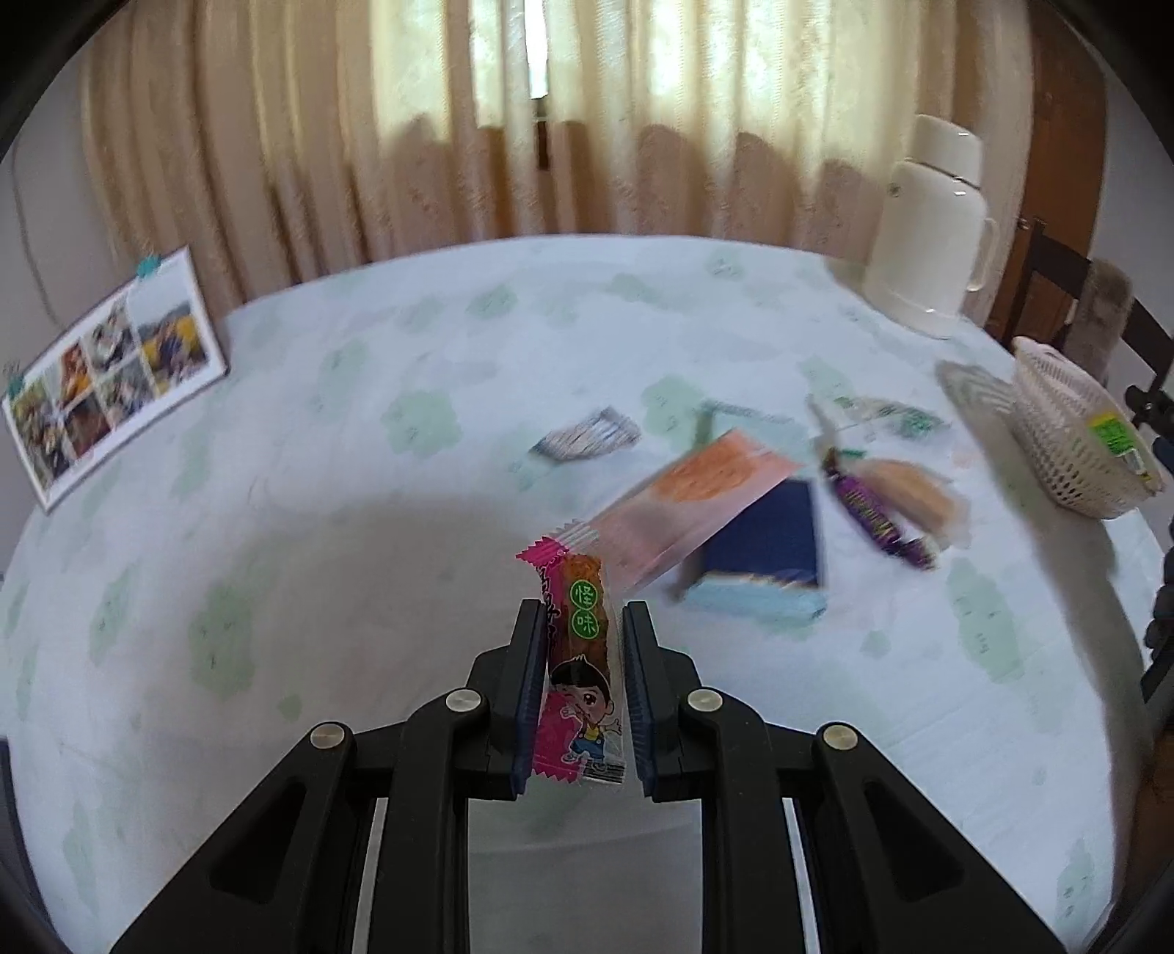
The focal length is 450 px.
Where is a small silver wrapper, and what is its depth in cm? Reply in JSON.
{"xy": [588, 441], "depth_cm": 22.5}
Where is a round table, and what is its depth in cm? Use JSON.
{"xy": [294, 514], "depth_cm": 20.3}
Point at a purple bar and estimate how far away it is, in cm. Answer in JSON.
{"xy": [877, 518], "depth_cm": 18.6}
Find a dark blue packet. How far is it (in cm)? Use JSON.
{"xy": [764, 566], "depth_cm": 16.3}
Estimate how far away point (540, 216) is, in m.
0.74
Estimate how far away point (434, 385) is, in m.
0.28
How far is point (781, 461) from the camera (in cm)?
18.5
